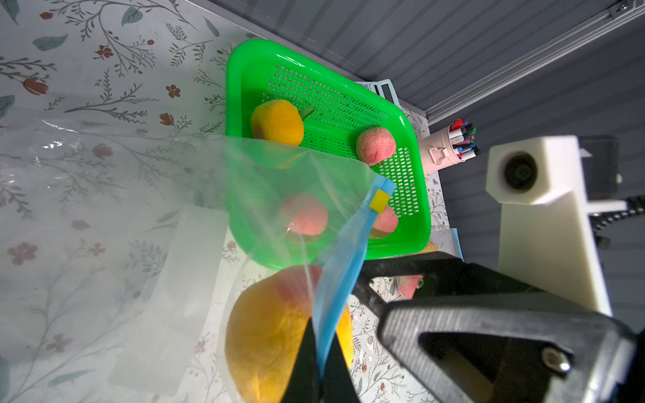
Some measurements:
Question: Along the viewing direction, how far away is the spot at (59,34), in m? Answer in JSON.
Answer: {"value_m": 0.237}

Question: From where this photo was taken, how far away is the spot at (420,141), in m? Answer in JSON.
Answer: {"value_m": 0.593}

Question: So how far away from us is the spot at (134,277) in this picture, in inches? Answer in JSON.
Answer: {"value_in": 9.2}

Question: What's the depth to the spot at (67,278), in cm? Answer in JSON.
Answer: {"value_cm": 20.6}

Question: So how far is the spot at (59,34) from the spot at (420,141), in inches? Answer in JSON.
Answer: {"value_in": 25.2}

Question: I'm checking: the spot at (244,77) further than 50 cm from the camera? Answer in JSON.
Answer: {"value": false}

